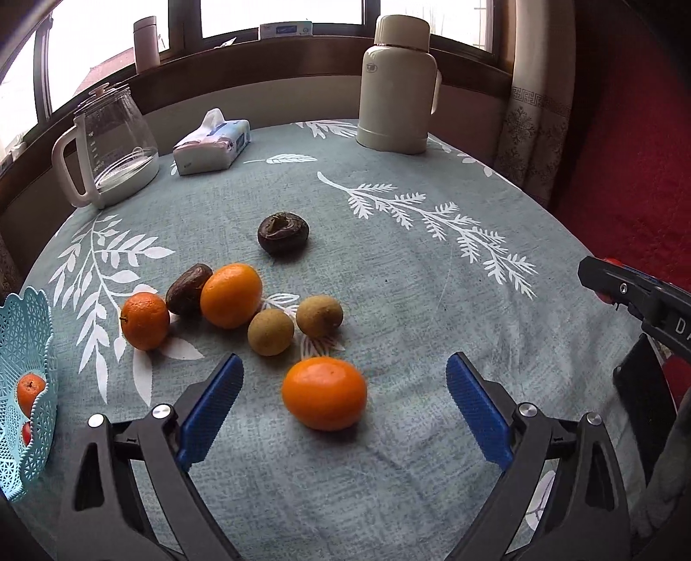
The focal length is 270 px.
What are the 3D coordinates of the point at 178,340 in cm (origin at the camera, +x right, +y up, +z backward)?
(-11.5, -4.0, -15.7)

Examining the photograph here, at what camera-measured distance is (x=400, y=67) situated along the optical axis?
0.29 metres

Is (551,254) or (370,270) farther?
(551,254)

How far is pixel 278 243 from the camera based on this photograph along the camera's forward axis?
0.675 feet

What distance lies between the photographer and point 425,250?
0.731 feet

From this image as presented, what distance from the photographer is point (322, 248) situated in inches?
8.72

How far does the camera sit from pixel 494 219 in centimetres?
26.7

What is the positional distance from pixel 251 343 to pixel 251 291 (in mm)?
34

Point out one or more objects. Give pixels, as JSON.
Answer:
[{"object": "blue basket", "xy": [24, 406]}]

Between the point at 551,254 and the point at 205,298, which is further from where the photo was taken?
the point at 551,254

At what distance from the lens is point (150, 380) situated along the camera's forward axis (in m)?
0.13

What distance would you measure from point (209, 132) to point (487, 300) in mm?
432

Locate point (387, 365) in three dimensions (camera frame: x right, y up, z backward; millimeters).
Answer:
(26, -50, -153)

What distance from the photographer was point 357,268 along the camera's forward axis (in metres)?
0.21

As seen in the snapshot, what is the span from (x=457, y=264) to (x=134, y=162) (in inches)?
19.93

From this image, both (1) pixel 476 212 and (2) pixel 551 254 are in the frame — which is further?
(1) pixel 476 212

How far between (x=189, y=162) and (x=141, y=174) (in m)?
0.10

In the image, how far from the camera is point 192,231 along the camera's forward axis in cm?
23.6
